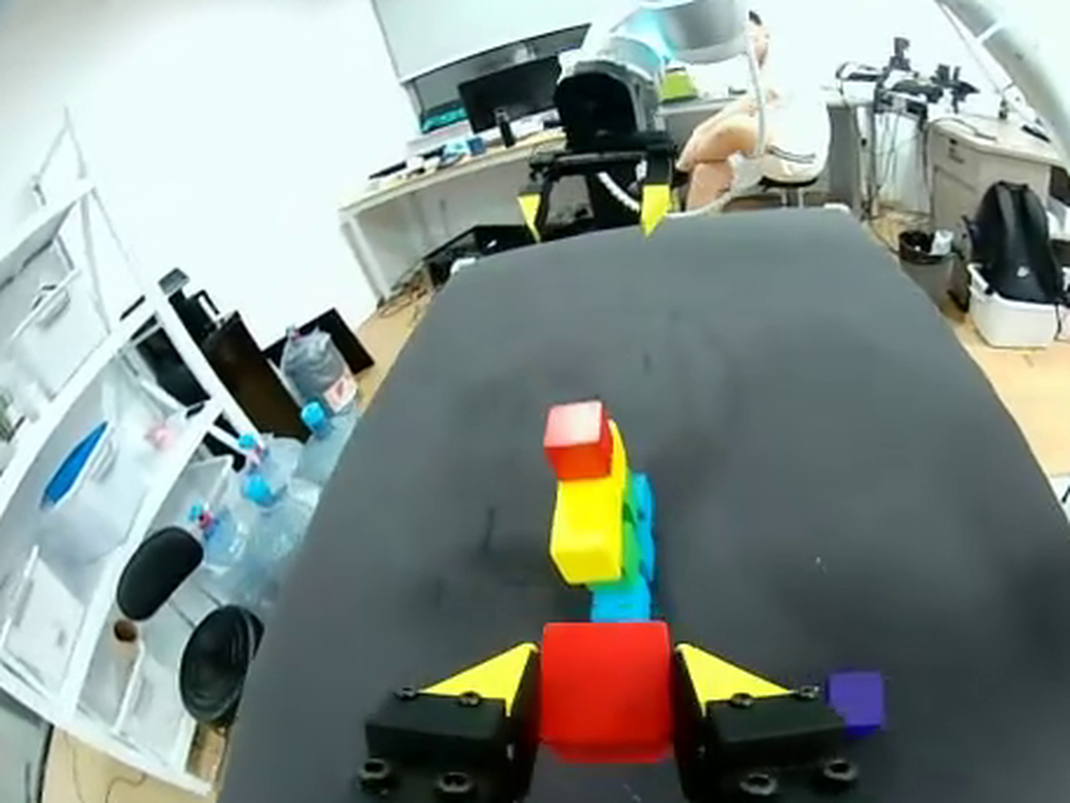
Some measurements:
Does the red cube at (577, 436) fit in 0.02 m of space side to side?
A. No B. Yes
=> A
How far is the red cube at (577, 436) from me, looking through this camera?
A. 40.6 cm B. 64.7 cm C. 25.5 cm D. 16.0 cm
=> C
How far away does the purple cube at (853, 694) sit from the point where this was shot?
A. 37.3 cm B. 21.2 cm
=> B
